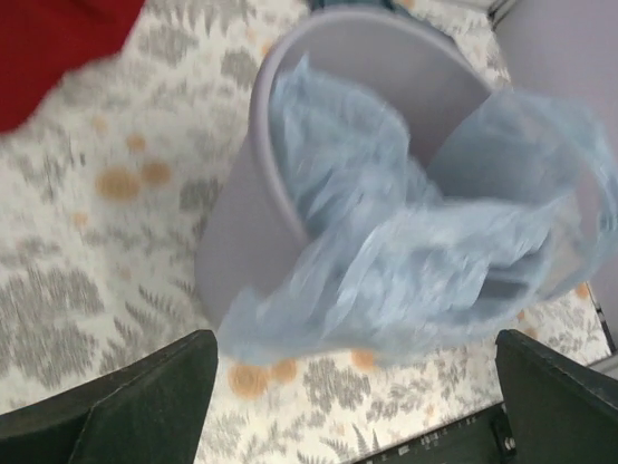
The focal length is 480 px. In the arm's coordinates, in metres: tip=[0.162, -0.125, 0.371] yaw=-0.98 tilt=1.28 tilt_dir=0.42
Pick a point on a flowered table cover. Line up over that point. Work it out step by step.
Flowered table cover: pixel (49, 216)
Going straight down, the gripper lands at: (167, 409)
Gap right in the image ≈ -0.128 m
Gap up in the image ≈ 0.166 m
Image right, in the arm's axes = (cos(yaw), sin(yaw)) = (cos(-0.98), sin(-0.98)) = (0.557, -0.830)
Image up, in the arm's axes = (-sin(yaw), cos(yaw)) = (0.830, 0.557)
Move = gap right × image right + gap up × image up = -0.128 × (0.557, -0.830) + 0.166 × (0.830, 0.557) = (0.066, 0.199) m
Target = tip + move = (0.162, -0.125) + (0.066, 0.199) = (0.228, 0.074) m
Length of the move = √(0.066² + 0.199²) = 0.210 m
Lined up to begin with (within 0.02 m)? 0.210 ≥ 0.02, so no
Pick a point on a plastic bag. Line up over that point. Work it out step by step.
Plastic bag: pixel (424, 264)
Going straight down, the gripper lands at: (167, 409)
Gap right in the image ≈ 0.086 m
Gap up in the image ≈ 0.065 m
Image right, in the arm's axes = (cos(yaw), sin(yaw)) = (cos(-0.98), sin(-0.98)) = (0.557, -0.830)
Image up, in the arm's axes = (-sin(yaw), cos(yaw)) = (0.830, 0.557)
Move = gap right × image right + gap up × image up = 0.086 × (0.557, -0.830) + 0.065 × (0.830, 0.557) = (0.102, -0.035) m
Target = tip + move = (0.162, -0.125) + (0.102, -0.035) = (0.264, -0.160) m
Length of the move = √(0.102² + (-0.035)²) = 0.108 m
Lined up to begin with (within 0.02 m)? 0.108 ≥ 0.02, so no
